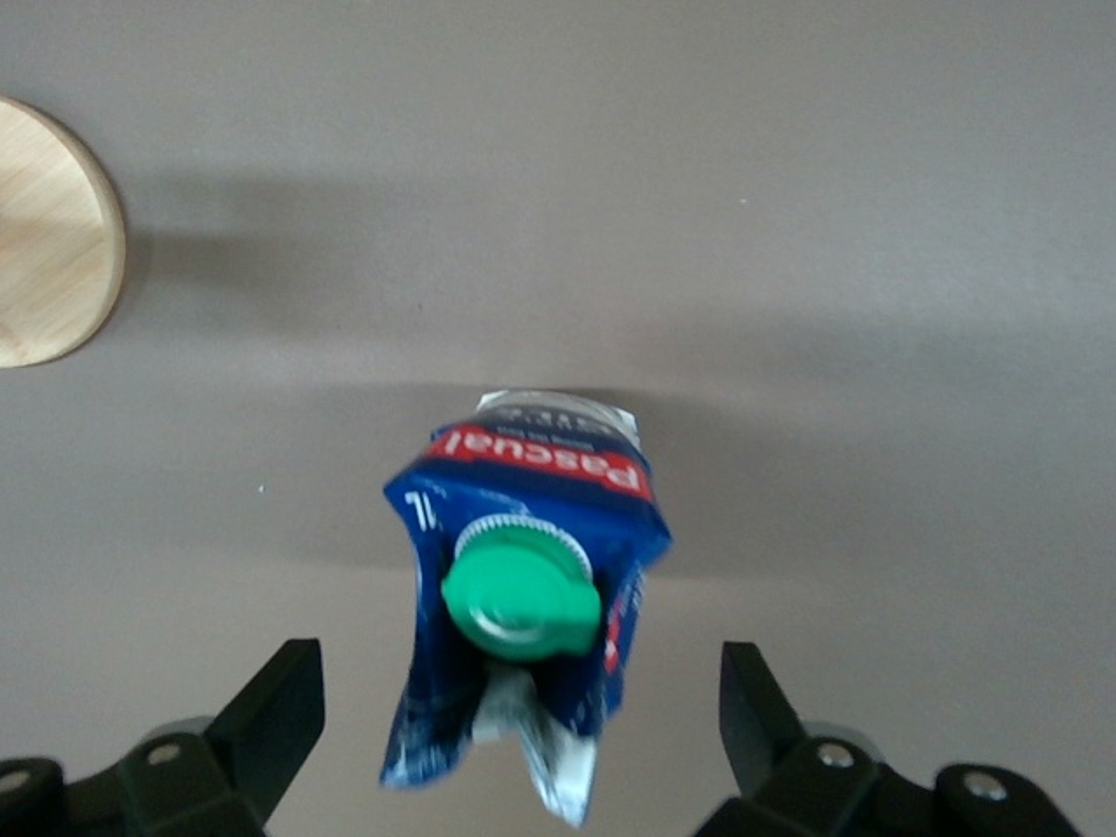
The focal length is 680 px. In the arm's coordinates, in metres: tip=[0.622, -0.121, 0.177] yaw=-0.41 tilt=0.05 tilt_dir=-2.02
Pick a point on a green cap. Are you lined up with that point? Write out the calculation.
Green cap: at (520, 598)
Where the gripper would land: (521, 681)
Gap right in the picture: about 0.001 m
Gap up in the picture: about 0.027 m
Picture right, in the arm's axes = (cos(yaw), sin(yaw)) = (cos(-0.41), sin(-0.41)) = (0.917, -0.399)
Picture up, in the arm's axes = (-sin(yaw), cos(yaw)) = (0.399, 0.917)
Move = gap right * picture right + gap up * picture up = 0.001 * (0.917, -0.399) + 0.027 * (0.399, 0.917) = (0.012, 0.024) m
New position = tip + move = (0.622, -0.121) + (0.012, 0.024) = (0.634, -0.097) m
Distance to move = sqrt(0.012^2 + 0.024^2) = 0.027 m
Lined up (within 0.02 m)? 0.027 >= 0.02, so no
